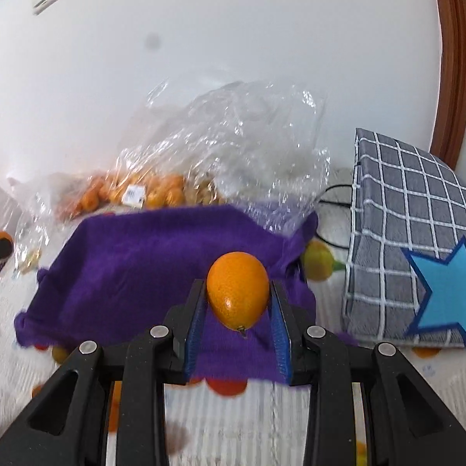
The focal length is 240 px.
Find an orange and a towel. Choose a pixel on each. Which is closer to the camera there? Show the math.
Orange: pixel (238, 281), depth ≈ 10.3 cm
Towel: pixel (115, 279), depth ≈ 27.9 cm
Compare the depths: 10.3 < 27.9
Answer: orange
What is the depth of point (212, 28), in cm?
29.9
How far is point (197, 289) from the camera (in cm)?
10.4
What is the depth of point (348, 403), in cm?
4.3
